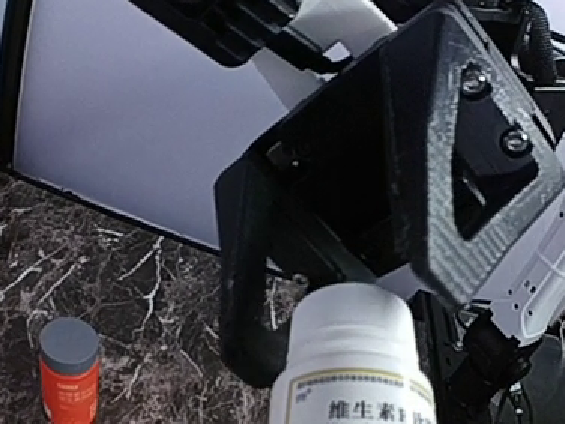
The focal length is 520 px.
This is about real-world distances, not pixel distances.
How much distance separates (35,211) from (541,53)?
661 mm

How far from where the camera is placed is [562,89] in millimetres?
237

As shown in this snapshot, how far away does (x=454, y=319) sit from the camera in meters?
0.77

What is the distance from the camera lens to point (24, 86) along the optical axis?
2.360 feet

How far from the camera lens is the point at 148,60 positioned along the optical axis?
2.223 ft

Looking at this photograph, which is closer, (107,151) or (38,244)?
(38,244)

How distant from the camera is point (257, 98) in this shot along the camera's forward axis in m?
0.69

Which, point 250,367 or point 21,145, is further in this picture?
point 21,145

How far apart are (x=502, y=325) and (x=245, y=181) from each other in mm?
475

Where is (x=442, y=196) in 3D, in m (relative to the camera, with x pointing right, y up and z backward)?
(0.033, 0.003, -0.102)

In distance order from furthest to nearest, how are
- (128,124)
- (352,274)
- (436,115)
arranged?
1. (128,124)
2. (352,274)
3. (436,115)

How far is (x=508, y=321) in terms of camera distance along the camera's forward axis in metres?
0.53

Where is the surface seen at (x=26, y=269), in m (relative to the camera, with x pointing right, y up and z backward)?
(-0.318, -0.072, -0.584)

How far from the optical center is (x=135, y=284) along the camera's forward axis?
2.079 ft

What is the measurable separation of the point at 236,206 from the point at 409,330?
7.2cm

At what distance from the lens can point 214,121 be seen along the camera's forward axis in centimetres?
71.1

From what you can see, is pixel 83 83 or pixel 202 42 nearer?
pixel 202 42

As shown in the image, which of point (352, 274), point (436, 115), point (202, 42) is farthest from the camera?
point (352, 274)

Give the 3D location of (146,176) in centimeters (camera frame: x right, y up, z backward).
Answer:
(-20.8, 5.3, -77.0)

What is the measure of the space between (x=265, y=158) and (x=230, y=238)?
0.04 m

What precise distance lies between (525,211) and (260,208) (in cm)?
8.0

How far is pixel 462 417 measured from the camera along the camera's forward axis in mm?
591

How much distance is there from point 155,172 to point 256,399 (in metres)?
0.38
